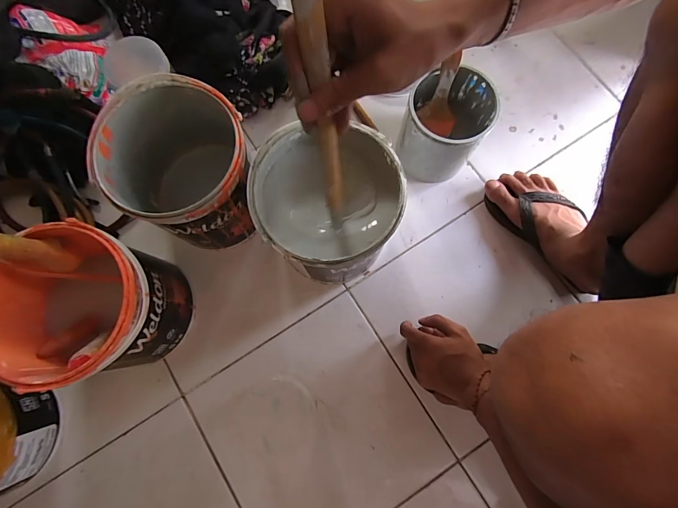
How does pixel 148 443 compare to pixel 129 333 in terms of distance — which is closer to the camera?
pixel 129 333

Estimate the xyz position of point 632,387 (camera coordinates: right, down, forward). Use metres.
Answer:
(0.104, 0.047, 0.120)

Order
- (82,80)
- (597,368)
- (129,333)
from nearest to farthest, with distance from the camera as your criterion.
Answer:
(597,368)
(129,333)
(82,80)

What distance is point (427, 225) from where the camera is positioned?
0.568m

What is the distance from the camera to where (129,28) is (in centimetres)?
61.6

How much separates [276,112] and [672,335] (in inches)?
24.04

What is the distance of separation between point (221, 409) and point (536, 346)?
47.3 centimetres

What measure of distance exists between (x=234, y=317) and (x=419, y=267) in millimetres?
310

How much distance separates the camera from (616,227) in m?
0.355

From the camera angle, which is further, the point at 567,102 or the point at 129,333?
the point at 567,102

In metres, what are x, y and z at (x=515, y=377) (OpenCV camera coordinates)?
(0.084, 0.059, 0.161)

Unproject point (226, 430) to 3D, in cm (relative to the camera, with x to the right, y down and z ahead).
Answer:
(-16.1, 25.4, 48.9)

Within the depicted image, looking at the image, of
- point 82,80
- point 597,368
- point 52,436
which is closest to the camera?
point 597,368

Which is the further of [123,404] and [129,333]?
[123,404]

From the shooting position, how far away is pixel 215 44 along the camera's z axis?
59.2 cm

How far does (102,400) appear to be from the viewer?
51.8 centimetres

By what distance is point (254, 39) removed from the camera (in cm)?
59.8

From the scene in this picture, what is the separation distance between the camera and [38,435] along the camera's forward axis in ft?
1.516

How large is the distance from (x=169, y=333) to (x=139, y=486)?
227mm

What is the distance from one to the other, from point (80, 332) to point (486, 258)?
1.957 ft

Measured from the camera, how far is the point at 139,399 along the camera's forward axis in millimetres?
520

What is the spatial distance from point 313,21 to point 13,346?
47.8 centimetres

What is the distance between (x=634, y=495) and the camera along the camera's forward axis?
119 mm
